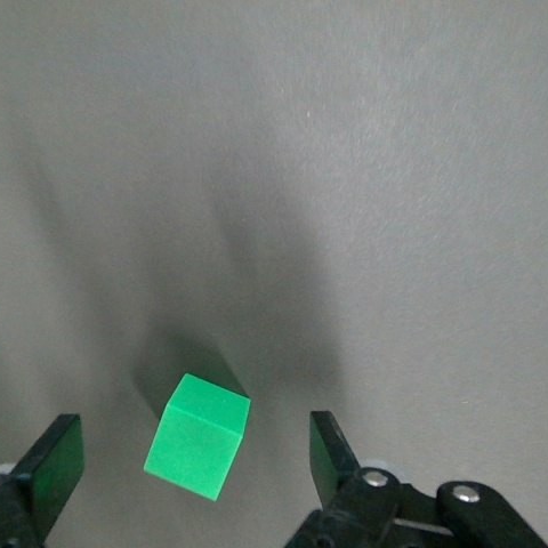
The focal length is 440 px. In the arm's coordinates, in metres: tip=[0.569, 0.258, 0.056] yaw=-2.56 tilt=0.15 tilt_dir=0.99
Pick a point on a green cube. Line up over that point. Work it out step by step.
Green cube: pixel (196, 440)
Spot straight below the gripper: (211, 410)
Offset right in the picture ≈ -0.006 m
Offset up in the picture ≈ -0.011 m
Picture right, in the arm's axes = (cos(yaw), sin(yaw)) = (cos(-2.56), sin(-2.56)) = (-0.836, -0.549)
Picture up, in the arm's axes = (-sin(yaw), cos(yaw)) = (0.549, -0.836)
Move = offset right × picture right + offset up × picture up = -0.006 × (-0.836, -0.549) + (-0.011) × (0.549, -0.836) = (-0.001, 0.012) m
Target = tip + move = (0.569, 0.258) + (-0.001, 0.012) = (0.568, 0.270) m
Distance to move = √((-0.001)² + 0.012²) = 0.012 m
Lined up to begin with (within 0.02 m)? 0.012 < 0.02, so yes
